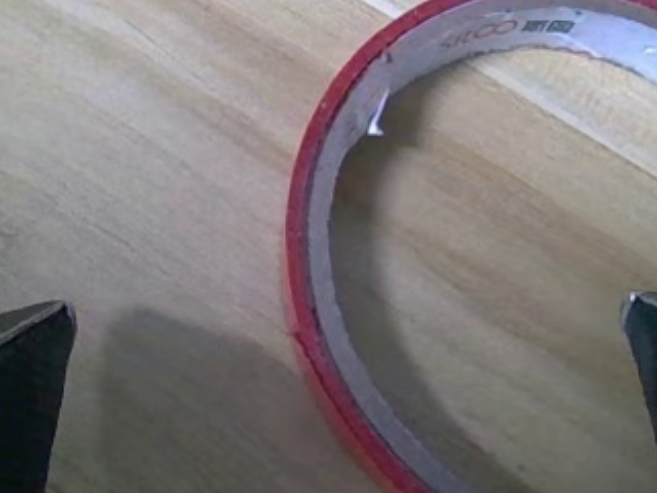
1. Camera distance of the red tape at (532, 23)? Tell me briefly.
Somewhere near 13.2 centimeters.
2. Can you tell how far the spot at (187, 475) is from the camera? Tell me briefly.
It's 10.5 centimeters away.
3. Depth ordering question: the spot at (228, 74) in front of the spot at (144, 440) relative to the camera?
No
4. Now find how far the red tape at (532, 23) is from the spot at (216, 397). Tell me briefly.
Approximately 7.8 centimeters.
